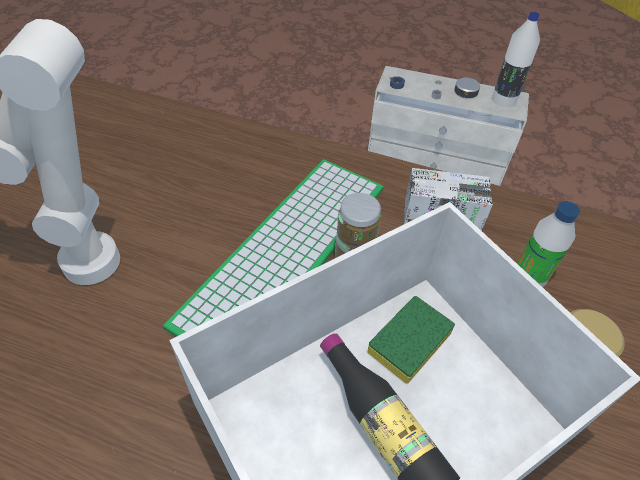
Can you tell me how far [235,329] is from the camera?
0.604 metres

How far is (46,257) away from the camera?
835 millimetres

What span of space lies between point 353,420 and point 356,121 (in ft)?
6.811

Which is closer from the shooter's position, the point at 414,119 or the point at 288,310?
the point at 288,310

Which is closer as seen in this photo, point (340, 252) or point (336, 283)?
point (336, 283)

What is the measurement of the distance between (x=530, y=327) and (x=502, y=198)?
0.358 meters

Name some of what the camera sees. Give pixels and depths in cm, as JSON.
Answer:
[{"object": "keyboard", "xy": [277, 246], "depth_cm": 84.2}, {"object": "sponge", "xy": [410, 339], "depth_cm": 72.4}]

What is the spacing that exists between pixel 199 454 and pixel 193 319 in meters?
0.187

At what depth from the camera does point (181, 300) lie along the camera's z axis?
79.1cm

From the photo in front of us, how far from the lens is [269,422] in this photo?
2.205 ft

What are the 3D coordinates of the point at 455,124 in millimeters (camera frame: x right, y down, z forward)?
(468, -399, 1797)

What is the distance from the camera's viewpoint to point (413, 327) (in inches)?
29.01

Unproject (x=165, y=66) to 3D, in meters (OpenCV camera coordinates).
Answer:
(-0.842, -0.946, 2.839)

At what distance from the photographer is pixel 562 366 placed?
63.2 centimetres

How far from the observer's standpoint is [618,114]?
2681 mm

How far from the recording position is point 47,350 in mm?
731

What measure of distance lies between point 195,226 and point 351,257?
0.353 m

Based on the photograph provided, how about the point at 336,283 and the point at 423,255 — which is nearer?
the point at 336,283
